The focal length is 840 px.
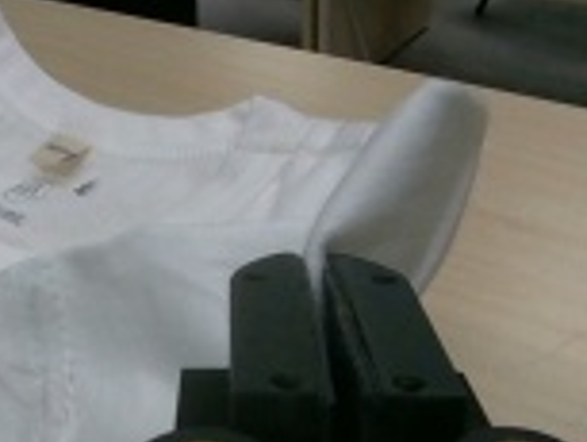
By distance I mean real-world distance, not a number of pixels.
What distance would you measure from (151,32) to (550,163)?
0.28 m

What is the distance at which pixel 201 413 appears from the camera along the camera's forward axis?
84mm

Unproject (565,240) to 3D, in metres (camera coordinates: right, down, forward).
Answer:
(0.115, 0.009, 0.364)

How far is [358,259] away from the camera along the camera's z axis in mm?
109

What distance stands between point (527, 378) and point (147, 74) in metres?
0.30

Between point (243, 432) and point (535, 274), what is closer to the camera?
point (243, 432)

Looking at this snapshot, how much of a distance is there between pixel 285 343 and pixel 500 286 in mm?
268

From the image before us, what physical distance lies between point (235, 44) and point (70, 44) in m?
0.11

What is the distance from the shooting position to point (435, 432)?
0.08 m

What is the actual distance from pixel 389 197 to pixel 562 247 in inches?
10.13

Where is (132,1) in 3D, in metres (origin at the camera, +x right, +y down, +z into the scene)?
(-0.307, -0.413, 1.585)

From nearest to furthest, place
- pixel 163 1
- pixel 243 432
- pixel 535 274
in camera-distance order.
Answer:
pixel 243 432, pixel 535 274, pixel 163 1

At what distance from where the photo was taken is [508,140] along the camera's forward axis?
0.43 metres

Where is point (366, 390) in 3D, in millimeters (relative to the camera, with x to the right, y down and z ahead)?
(7, 16, 78)

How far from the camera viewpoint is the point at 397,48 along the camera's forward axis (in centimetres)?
219.0

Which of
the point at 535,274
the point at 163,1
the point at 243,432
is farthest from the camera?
the point at 163,1

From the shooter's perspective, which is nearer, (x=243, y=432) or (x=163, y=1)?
(x=243, y=432)

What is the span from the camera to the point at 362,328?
88 millimetres

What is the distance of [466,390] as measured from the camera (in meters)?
0.08

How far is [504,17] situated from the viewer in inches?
94.91

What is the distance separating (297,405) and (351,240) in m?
0.04

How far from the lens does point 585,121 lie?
45.2 cm
